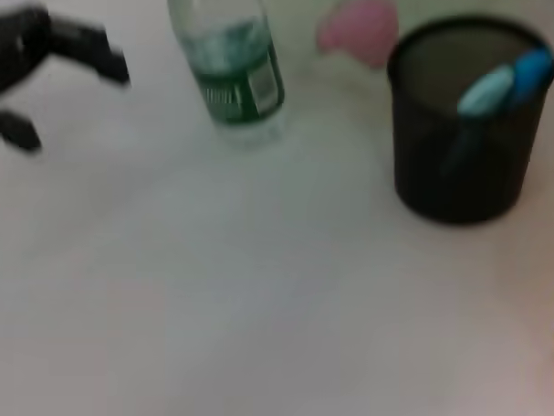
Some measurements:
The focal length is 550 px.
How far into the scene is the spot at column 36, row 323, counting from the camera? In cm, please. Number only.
37.1
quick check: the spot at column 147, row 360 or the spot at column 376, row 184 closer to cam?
spot at column 147, row 360
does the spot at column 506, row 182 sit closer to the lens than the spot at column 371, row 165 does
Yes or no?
yes
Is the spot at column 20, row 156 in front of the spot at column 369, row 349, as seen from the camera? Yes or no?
no
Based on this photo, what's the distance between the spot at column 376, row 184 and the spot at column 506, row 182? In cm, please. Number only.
9.7
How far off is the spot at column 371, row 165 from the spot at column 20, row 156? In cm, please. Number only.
30.1
